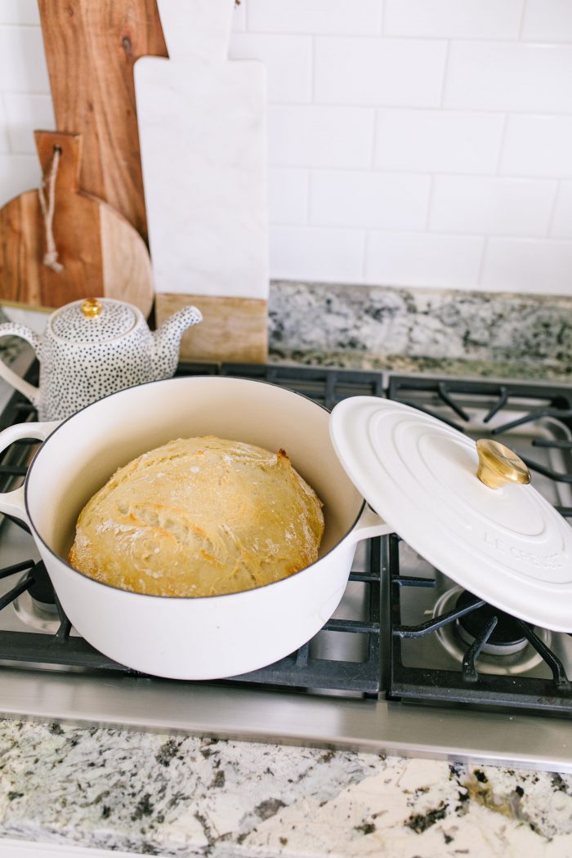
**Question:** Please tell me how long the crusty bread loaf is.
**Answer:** Approximately 197 mm.

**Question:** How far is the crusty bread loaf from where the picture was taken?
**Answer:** Approximately 905 mm.

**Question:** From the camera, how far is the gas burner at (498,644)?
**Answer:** Approximately 932 mm.

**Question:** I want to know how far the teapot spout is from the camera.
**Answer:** Approximately 1084 mm.

